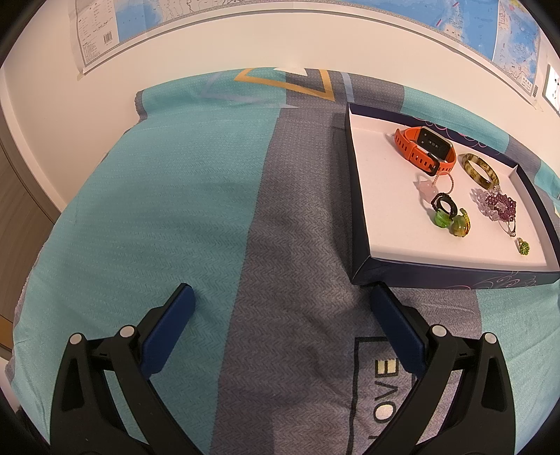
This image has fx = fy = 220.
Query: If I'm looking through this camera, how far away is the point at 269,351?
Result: 9.3 cm
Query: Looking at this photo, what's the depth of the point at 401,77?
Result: 21.9 cm
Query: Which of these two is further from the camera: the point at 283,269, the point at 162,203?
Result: the point at 162,203
